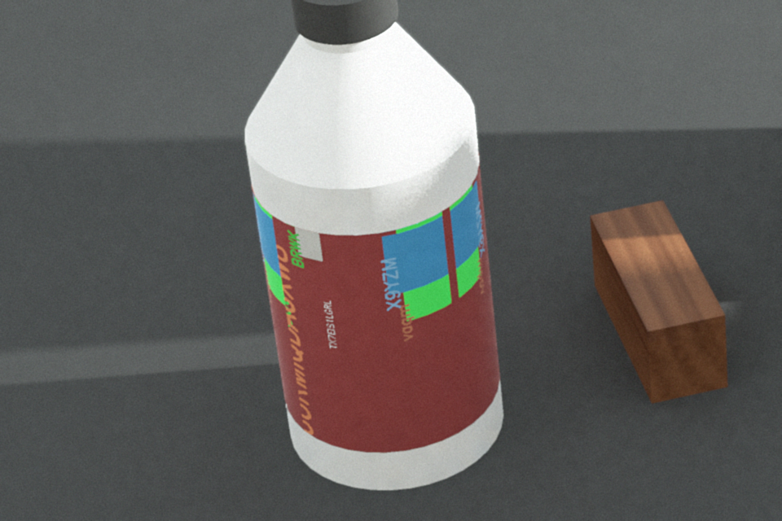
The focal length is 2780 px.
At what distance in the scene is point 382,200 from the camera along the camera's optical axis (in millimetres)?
790

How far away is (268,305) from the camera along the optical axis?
936 mm

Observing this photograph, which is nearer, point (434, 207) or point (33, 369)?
point (434, 207)

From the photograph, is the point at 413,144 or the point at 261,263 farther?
the point at 261,263

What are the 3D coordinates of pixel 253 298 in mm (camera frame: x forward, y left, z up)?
(940, 46, -13)

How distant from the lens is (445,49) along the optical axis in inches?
41.64

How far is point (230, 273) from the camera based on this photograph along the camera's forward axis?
953mm

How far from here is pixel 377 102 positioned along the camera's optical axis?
0.79 meters

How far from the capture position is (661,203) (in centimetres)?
91.2

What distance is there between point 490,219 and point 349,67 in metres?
0.19

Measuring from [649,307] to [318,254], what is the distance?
12.1cm

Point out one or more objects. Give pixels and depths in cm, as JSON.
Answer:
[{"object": "bottle", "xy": [375, 251], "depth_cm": 80.0}]

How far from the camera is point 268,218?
0.81 meters

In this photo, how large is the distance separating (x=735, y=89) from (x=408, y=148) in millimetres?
258

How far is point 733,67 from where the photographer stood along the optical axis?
1.03 m

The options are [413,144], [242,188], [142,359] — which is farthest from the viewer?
[242,188]

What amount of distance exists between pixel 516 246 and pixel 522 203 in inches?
0.99

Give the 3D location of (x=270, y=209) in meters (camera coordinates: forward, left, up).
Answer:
(0.809, 0.035, 0.015)
